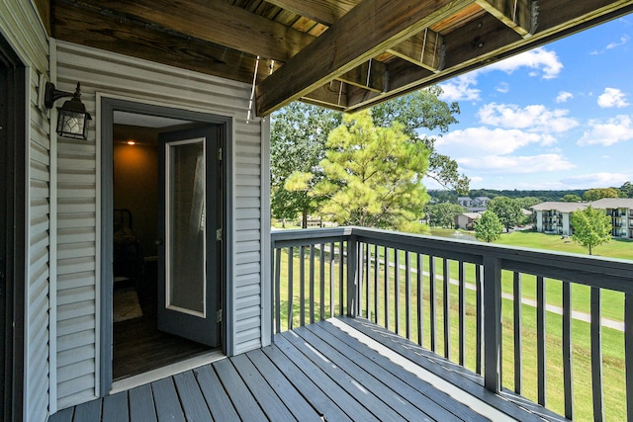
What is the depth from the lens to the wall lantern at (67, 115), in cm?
185.5
